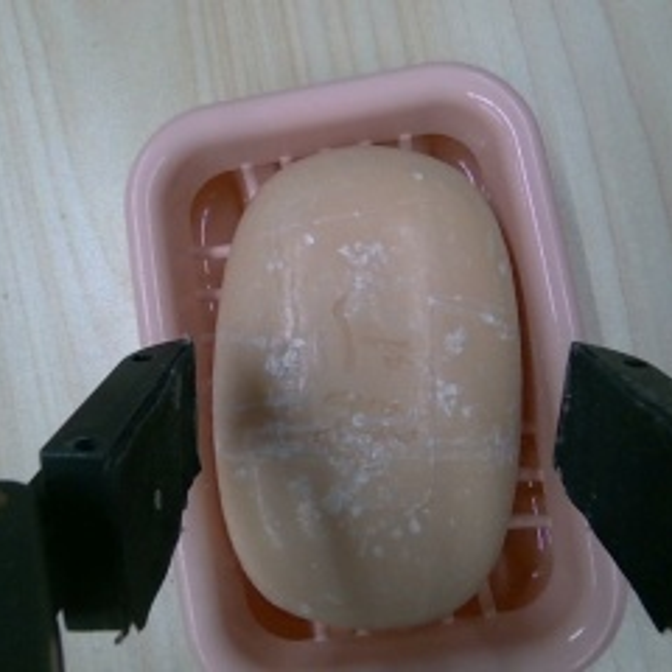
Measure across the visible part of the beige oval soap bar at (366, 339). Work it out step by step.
Real size ≈ 8.8 cm
Endpoints: (366, 149), (366, 625)
Apparent size = 625 − 149 = 476 px
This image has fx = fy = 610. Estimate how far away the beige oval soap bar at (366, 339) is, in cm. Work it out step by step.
Distance from the camera = focal length × real size ÷ apparent size = 610 × 8.8 ÷ 476 = 11.3 cm
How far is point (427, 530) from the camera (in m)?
0.10
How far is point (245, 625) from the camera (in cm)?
12.0
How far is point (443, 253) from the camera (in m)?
0.11
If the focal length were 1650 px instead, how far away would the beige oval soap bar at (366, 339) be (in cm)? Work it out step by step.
Distance from the camera = focal length × real size ÷ apparent size = 1650 × 8.8 ÷ 476 = 30.5 cm
